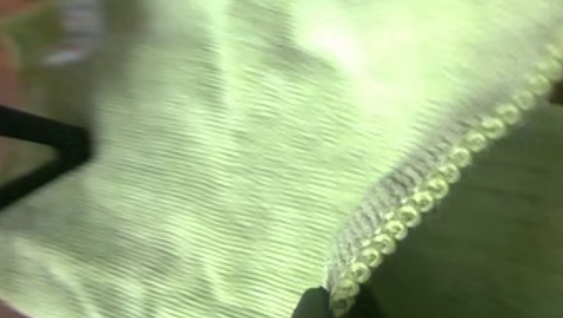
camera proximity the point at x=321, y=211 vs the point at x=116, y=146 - The point at x=321, y=211.
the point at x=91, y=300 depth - 9 in.
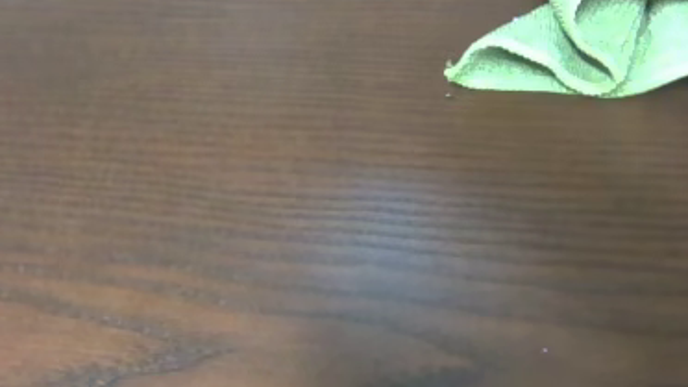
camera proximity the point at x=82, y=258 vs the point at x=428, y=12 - The point at x=82, y=258.
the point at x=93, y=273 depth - 8 in.
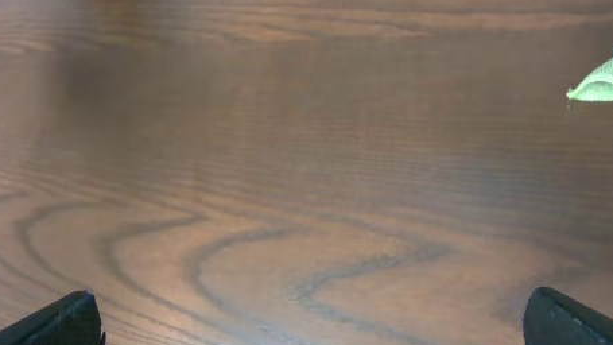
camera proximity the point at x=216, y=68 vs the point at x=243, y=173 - The point at x=243, y=173.
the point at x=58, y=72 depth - 20 in.
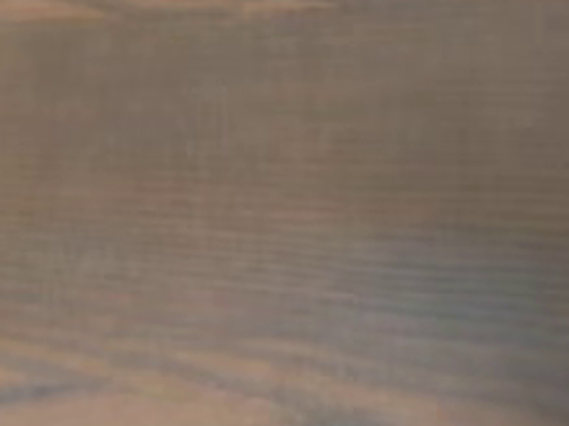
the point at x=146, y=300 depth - 13 in.
